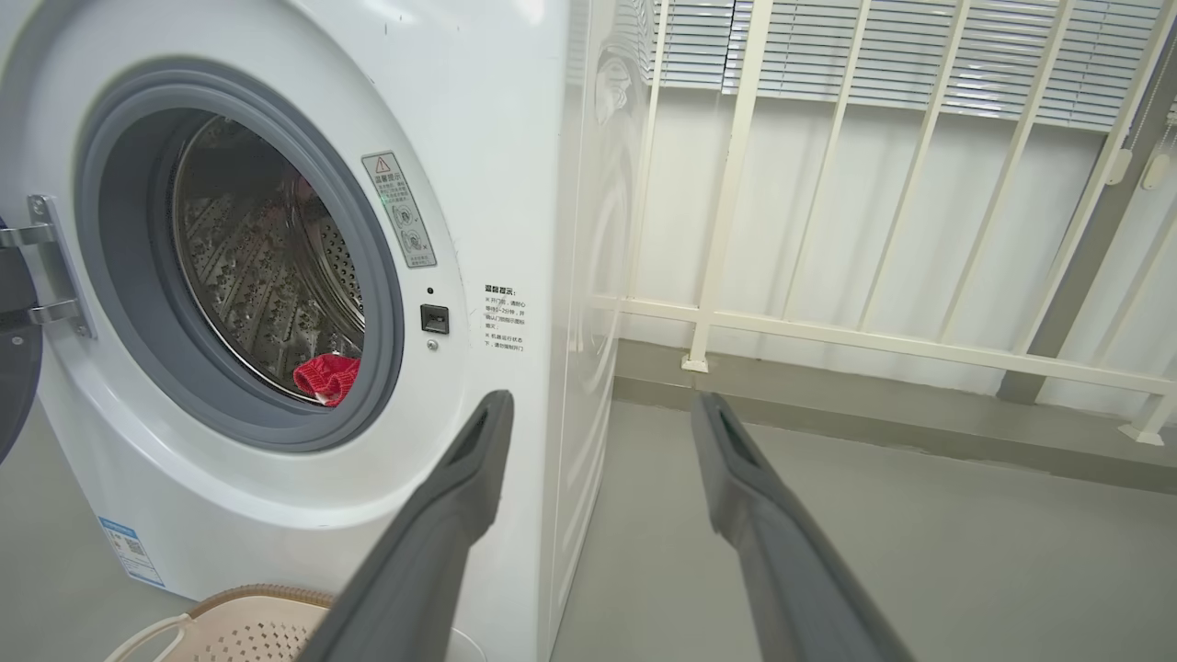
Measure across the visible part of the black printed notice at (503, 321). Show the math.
True span ≈ 4.5 cm
Edges: (503, 349), (505, 287)
Span in the image = sqrt((505 - 503)^2 + (349 - 287)^2) = 62 px
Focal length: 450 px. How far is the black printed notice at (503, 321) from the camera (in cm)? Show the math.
Distance from the camera = focal length * true span / span in the image = 450 * 4.5 / 62 = 32.7 cm
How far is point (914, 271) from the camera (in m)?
1.111
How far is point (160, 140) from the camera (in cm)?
38.5
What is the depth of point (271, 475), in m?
0.452
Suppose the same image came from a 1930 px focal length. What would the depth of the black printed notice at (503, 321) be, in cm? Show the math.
Distance from the camera = focal length * true span / span in the image = 1930 * 4.5 / 62 = 140.1 cm
